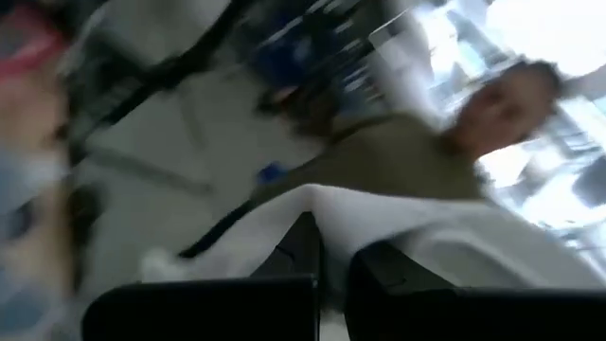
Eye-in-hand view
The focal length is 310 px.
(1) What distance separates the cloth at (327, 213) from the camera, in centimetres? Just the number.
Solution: 9.7
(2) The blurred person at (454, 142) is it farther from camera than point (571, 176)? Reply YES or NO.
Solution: NO.
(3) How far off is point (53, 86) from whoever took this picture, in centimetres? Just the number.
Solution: 54.6
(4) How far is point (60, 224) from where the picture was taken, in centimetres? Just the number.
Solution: 43.2
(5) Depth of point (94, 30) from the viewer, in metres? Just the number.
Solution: 0.587
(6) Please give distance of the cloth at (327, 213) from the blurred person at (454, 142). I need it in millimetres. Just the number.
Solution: 562
